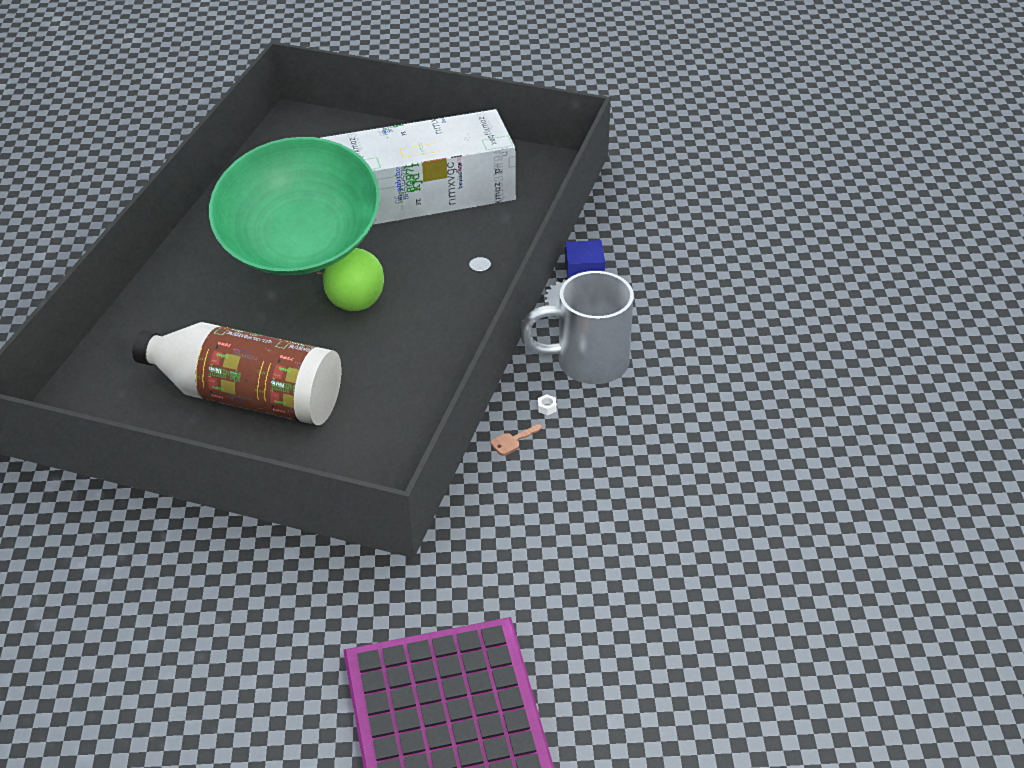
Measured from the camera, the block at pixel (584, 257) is 1.4 meters away.
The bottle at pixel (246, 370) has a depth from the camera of 1.2 meters.
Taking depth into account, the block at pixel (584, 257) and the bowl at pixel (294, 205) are 0.3 meters apart.
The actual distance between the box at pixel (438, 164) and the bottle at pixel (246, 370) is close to 0.3 meters.
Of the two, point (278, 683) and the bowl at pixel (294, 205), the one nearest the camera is point (278, 683).
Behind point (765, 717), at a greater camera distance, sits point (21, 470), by 0.2 meters.
